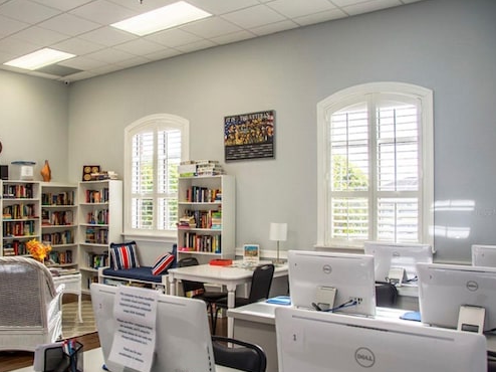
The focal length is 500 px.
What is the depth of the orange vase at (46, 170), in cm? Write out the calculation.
Opposite edges: (45, 159), (46, 182)
Physical span ≈ 37.7 cm
Span in pixels = √((46 - 45)² + (182 - 159)²) = 23 px
Distance from the camera = focal length × physical span / span in pixels = 500 × 37.7 / 23 = 819.6 cm
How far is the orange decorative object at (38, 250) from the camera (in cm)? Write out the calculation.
Opposite edges: (26, 243), (48, 254)
Physical span ≈ 31.4 cm
Span in pixels = √((48 - 26)² + (254 - 243)²) = 25 px
Distance from the camera = focal length × physical span / span in pixels = 500 × 31.4 / 25 = 628.0 cm
